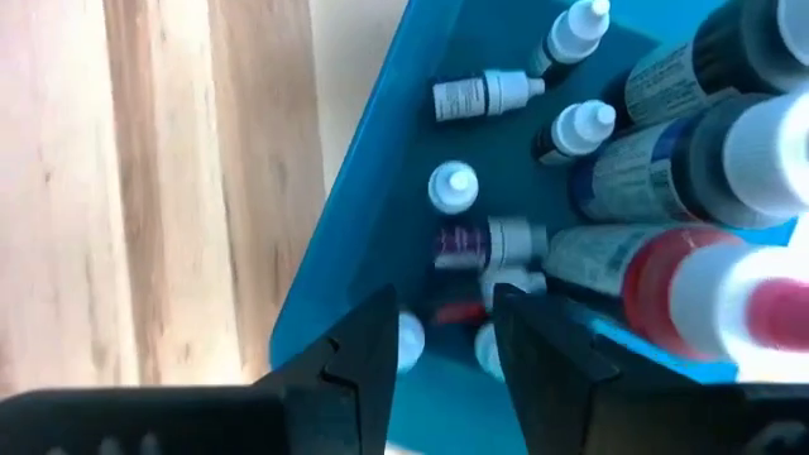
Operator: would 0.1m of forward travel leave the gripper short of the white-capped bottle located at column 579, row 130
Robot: no
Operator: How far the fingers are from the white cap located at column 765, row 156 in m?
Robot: roughly 0.079m
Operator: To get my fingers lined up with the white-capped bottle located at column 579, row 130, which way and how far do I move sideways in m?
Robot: right by 0.047m
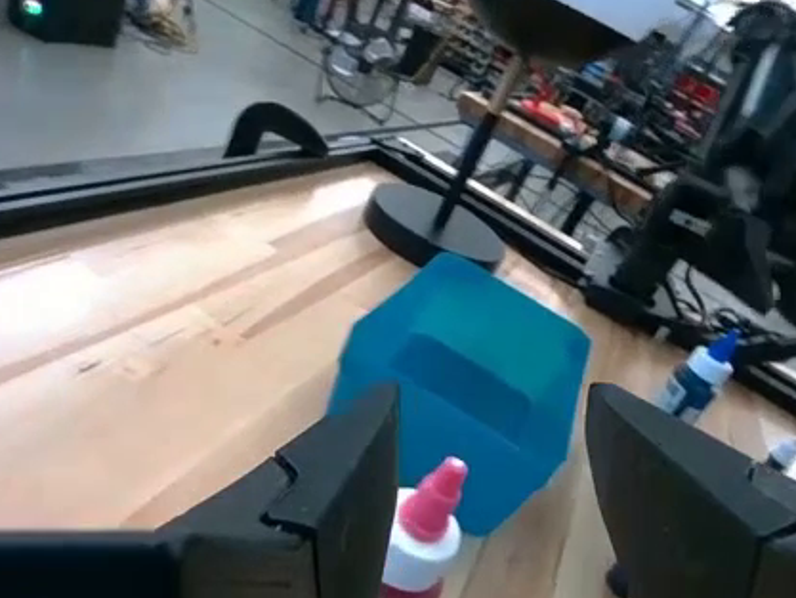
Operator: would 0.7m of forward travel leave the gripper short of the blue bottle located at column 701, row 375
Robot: no
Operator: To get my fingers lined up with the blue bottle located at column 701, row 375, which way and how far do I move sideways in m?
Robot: right by 0.168m
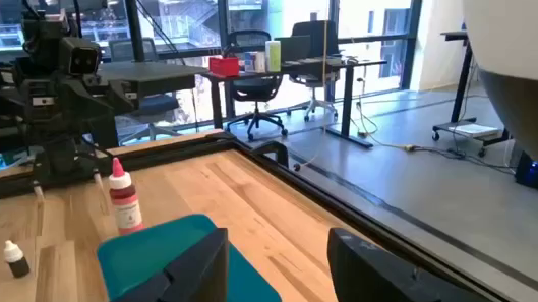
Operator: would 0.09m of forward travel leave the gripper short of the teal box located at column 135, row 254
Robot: yes
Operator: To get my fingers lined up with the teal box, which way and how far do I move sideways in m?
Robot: left by 0.133m
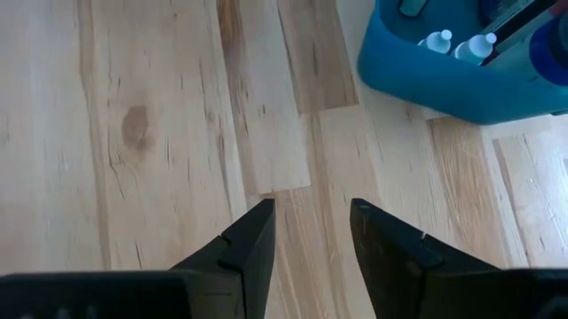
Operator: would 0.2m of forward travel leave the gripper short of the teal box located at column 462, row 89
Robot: no
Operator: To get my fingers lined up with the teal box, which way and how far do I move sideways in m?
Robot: right by 0.088m
